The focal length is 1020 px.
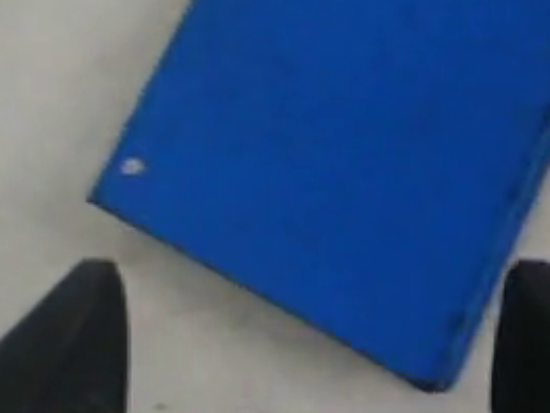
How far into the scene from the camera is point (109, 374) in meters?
0.114

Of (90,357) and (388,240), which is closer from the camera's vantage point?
(90,357)

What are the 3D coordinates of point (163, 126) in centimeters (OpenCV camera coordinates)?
(-4.0, -2.9, 36.7)

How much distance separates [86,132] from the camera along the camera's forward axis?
420 millimetres

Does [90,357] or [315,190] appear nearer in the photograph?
[90,357]

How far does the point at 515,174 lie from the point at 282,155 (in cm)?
8.0

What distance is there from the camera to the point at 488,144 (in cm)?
29.7

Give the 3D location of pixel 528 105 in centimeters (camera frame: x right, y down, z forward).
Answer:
(7.3, -2.9, 29.4)

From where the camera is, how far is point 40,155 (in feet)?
1.415

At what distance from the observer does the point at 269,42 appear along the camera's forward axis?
0.352 m

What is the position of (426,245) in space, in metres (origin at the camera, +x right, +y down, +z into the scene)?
(0.044, 0.011, 0.300)

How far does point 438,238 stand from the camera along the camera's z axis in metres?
0.299

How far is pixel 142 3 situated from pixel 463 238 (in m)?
0.192

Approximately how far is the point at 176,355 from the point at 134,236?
0.051 metres

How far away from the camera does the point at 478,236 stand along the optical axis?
0.293m

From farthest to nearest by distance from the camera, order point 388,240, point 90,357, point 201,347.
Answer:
point 201,347
point 388,240
point 90,357

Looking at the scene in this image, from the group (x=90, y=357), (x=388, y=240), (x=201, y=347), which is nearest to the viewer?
(x=90, y=357)

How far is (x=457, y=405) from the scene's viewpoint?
299 millimetres

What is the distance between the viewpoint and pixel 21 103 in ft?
1.471

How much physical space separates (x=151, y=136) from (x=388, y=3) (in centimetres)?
9.9

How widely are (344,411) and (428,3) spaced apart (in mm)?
128

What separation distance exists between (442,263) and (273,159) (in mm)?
71
